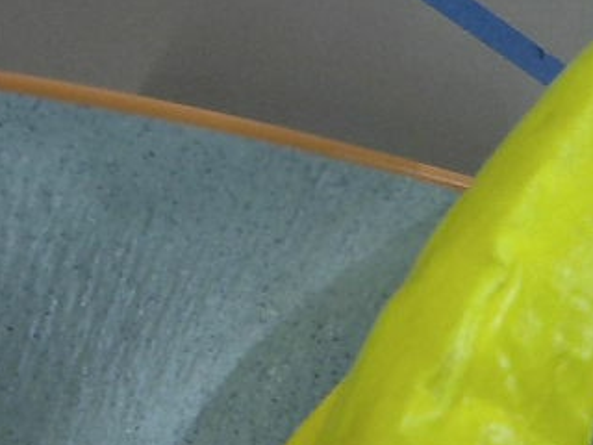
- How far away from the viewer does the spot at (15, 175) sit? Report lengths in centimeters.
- 18.4 cm
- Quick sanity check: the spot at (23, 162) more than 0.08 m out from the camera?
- Yes
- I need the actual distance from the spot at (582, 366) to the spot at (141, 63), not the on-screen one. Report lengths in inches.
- 5.9 in
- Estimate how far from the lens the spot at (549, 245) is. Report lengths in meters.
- 0.162 m
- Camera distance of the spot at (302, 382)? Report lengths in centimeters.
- 20.8 cm
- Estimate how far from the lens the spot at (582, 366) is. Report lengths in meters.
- 0.168 m
